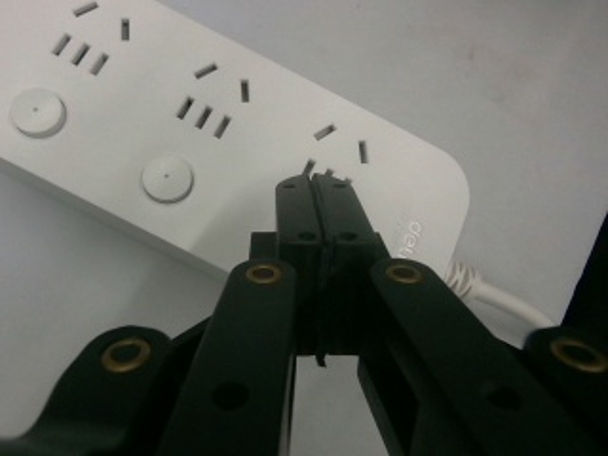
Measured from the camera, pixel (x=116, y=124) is 11.9 cm away.
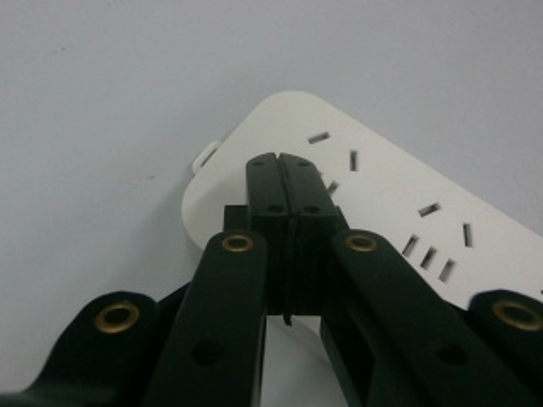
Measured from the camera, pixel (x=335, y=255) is 7.4 cm away.
